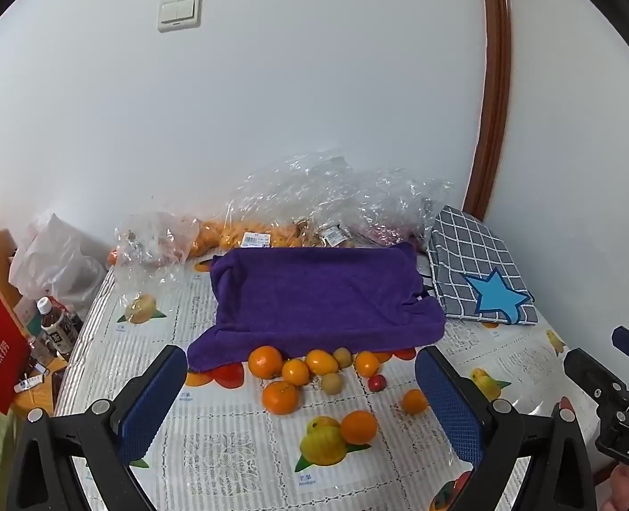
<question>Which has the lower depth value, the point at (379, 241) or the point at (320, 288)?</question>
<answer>the point at (320, 288)</answer>
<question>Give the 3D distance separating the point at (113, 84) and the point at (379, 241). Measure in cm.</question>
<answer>~69.1 cm</answer>
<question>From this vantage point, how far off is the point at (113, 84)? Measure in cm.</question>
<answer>~38.3 cm</answer>
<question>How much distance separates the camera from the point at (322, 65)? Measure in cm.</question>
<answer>~49.2 cm</answer>
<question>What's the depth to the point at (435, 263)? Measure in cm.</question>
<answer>~51.8 cm</answer>
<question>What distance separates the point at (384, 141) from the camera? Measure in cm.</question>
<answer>~61.8 cm</answer>
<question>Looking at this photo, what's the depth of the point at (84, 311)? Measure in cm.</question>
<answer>~45.1 cm</answer>
